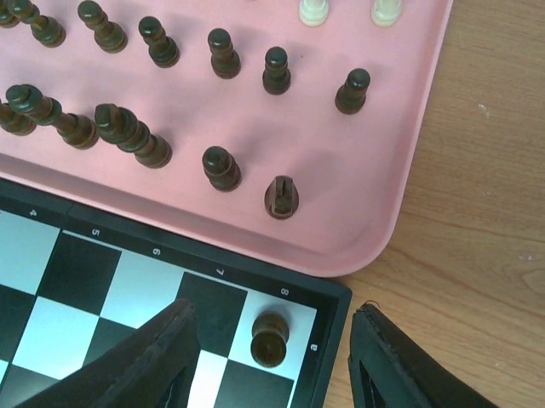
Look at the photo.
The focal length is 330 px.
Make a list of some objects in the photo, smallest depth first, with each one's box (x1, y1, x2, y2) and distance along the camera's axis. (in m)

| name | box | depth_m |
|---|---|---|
| brown chess pawn | [95, 104, 172, 168] | 0.130 |
| brown chess pawn | [202, 146, 242, 192] | 0.141 |
| black and white chessboard | [0, 179, 351, 408] | 0.157 |
| brown chess pawn | [335, 68, 370, 115] | 0.163 |
| brown chess pawn | [262, 47, 291, 95] | 0.166 |
| brown chess pawn | [6, 84, 98, 150] | 0.168 |
| brown chess pawn | [0, 101, 37, 136] | 0.171 |
| brown chess pawn | [208, 28, 241, 79] | 0.172 |
| brown chess pawn | [139, 16, 180, 68] | 0.174 |
| brown chess pawn | [77, 0, 128, 54] | 0.176 |
| pink tray | [0, 0, 453, 276] | 0.178 |
| brown chess pawn | [8, 0, 66, 48] | 0.178 |

